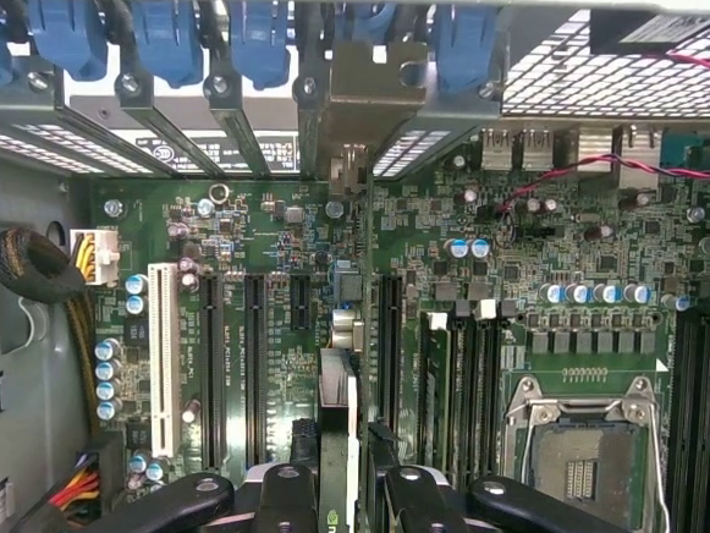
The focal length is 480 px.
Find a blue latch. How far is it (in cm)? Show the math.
Position in the image: (258, 37)
Edges: (230, 45), (287, 43)
Size in the image = sqrt((287 - 230)**2 + (45 - 43)**2) = 57 px
Real size ~ 1.2 cm
Depth = focal length * real size / size in the image = 480 * 1.2 / 57 = 10.1 cm
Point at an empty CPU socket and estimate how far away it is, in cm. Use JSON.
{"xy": [582, 459], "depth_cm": 23.0}
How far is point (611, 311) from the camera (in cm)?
22.7
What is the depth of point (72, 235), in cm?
19.6
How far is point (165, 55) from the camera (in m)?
0.097
